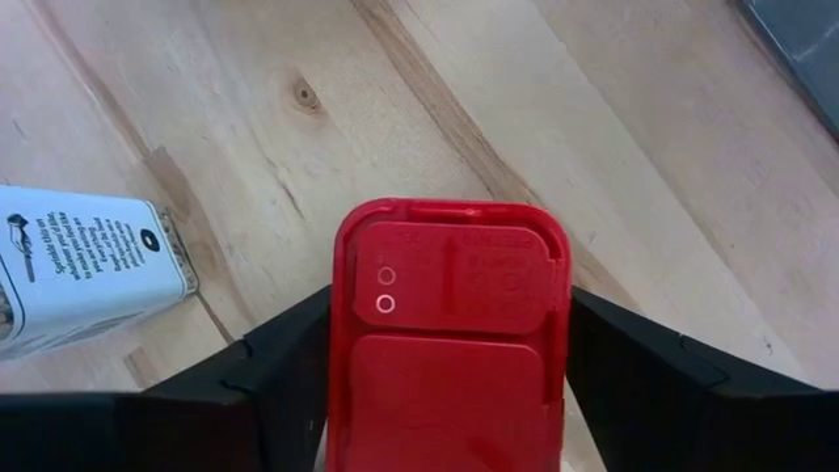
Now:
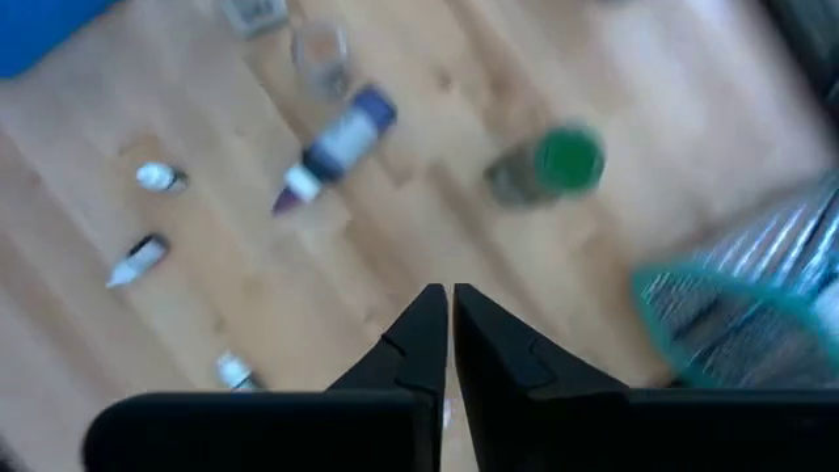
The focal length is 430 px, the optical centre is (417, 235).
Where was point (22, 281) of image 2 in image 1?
out of view
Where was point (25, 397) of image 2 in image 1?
out of view
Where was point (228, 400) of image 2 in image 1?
on the gripper
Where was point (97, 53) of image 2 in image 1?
out of view
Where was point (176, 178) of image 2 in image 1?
out of view
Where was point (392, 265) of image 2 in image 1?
out of view
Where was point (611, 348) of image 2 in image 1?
out of view
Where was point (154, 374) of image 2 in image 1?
out of view
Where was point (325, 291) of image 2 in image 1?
out of view
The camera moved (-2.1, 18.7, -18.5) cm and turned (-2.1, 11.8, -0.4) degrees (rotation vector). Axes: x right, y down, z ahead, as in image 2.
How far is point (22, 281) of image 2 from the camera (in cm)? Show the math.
Same point in image 1: out of view, so can't triangulate
Depth by eye ≈ 32.5 cm
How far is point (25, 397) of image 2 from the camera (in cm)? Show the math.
Same point in image 1: out of view, so can't triangulate
Depth by eye ≈ 32.6 cm
